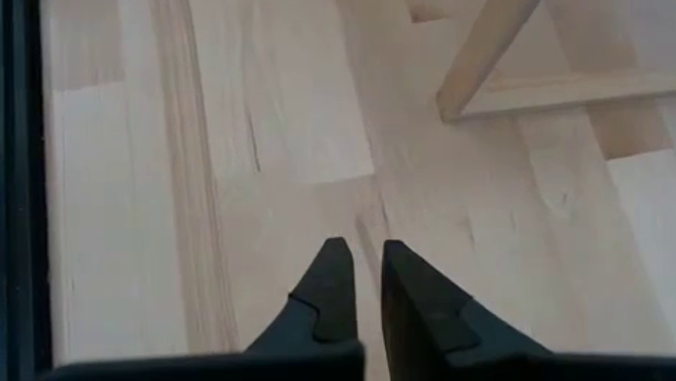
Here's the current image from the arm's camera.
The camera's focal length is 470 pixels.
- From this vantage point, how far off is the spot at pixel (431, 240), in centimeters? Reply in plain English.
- Looking through the camera, the spot at pixel (431, 240) is about 26.7 centimeters away.
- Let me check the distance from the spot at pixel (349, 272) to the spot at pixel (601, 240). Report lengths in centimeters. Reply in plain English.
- The estimated distance from the spot at pixel (601, 240) to the spot at pixel (349, 272) is 24.1 centimeters.
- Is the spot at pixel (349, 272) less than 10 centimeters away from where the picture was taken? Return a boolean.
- true
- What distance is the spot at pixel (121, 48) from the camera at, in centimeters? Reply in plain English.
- The camera sees the spot at pixel (121, 48) at a depth of 29.1 centimeters.
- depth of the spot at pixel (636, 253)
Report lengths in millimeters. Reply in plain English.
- The distance from the camera to the spot at pixel (636, 253) is 270 millimeters.
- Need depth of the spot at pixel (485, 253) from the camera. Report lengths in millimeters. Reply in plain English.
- Measured from the camera, the spot at pixel (485, 253) is 266 millimeters away.
